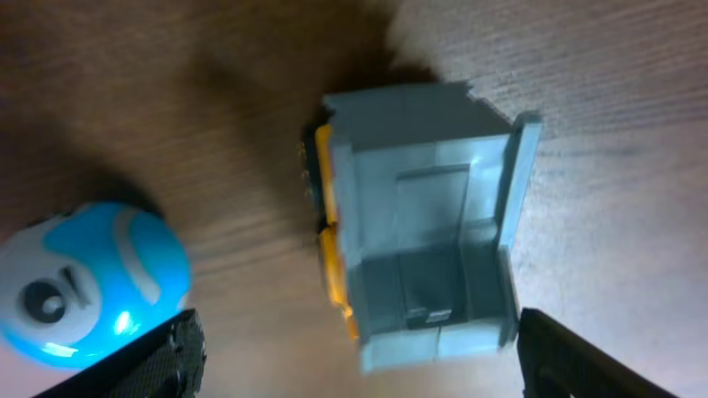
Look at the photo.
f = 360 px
The camera is separated from the surface at 48,289 by 4.0 inches.
The scene depth at the surface at 303,275 is 7.2 inches.
In this photo, of the surface at 392,301 and the surface at 264,79, the one closer to the camera is the surface at 392,301.
From the viewpoint of this photo, the surface at 316,257 is 7.0 inches away.
